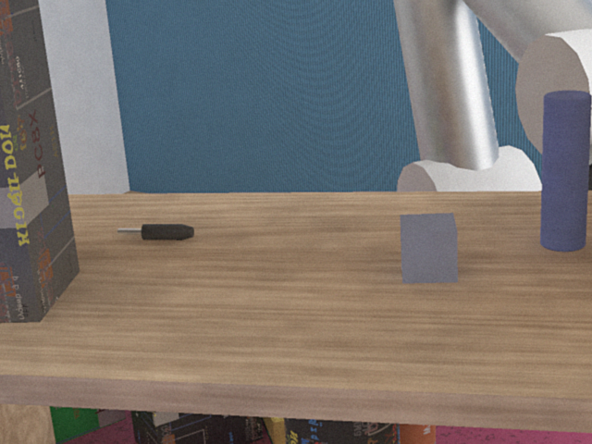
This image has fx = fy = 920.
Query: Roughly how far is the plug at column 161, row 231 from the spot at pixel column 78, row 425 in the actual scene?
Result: 34.8 centimeters
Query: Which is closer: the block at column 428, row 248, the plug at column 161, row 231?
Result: the block
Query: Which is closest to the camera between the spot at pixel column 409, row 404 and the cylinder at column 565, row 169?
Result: the spot at pixel column 409, row 404
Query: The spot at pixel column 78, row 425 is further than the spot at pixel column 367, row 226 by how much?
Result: 26.5 centimeters
